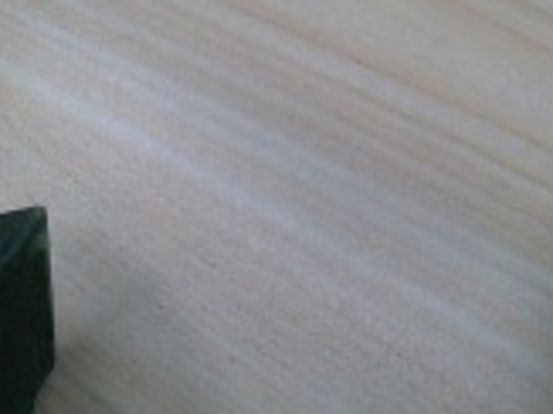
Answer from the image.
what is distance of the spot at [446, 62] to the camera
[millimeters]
131 mm.
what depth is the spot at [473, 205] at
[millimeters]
117 mm.
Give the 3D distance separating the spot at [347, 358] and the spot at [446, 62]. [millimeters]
57 mm.
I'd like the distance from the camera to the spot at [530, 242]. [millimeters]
114 mm.
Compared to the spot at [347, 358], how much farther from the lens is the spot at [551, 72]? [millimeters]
25 mm.
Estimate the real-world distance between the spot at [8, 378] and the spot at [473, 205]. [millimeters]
74 mm.
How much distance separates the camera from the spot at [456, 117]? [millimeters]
125 mm.
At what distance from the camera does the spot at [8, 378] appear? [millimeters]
76 mm.
